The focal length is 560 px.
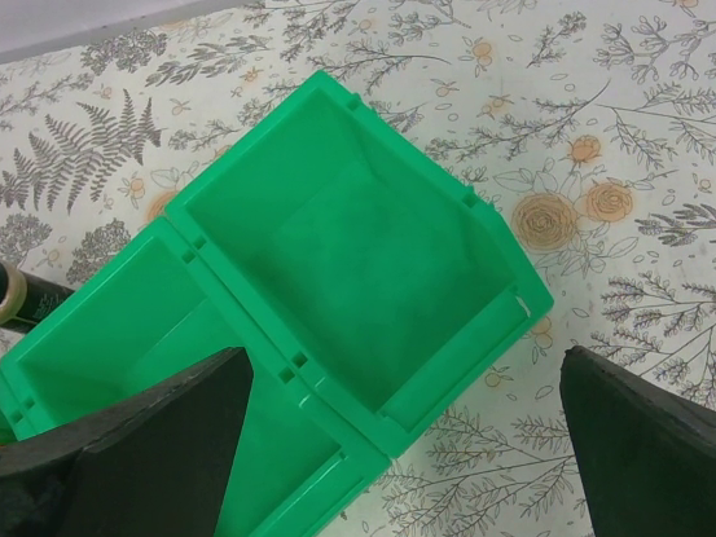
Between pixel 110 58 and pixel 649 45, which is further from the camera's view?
pixel 110 58

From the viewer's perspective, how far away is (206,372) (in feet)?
0.408

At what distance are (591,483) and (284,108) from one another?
0.262 metres

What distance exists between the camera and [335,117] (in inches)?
13.15

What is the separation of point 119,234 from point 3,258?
101 mm

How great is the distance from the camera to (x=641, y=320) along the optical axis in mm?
303

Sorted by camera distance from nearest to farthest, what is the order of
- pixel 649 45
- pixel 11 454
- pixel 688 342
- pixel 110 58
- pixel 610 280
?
1. pixel 11 454
2. pixel 688 342
3. pixel 610 280
4. pixel 649 45
5. pixel 110 58

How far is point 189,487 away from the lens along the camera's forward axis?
11.2cm

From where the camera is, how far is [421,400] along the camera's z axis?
0.934ft

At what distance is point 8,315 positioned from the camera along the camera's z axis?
1.111ft

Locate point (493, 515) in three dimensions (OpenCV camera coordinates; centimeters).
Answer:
(7.3, 13.4, 29.1)

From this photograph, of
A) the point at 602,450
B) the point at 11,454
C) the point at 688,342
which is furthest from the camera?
the point at 688,342

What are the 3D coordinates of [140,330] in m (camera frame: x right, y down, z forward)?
(-0.135, 0.039, 0.359)

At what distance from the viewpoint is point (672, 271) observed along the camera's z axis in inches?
12.10

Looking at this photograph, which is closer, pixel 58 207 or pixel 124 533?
pixel 124 533

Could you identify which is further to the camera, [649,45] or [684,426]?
[649,45]

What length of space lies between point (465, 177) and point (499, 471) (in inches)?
7.21

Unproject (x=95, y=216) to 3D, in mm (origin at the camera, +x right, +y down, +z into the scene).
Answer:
(-196, -38, 438)

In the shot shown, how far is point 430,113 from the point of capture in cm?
38.8

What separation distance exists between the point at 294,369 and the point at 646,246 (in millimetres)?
214

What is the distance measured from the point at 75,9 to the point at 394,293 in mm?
394

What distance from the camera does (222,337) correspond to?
0.371 m

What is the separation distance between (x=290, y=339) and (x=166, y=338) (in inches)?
5.66
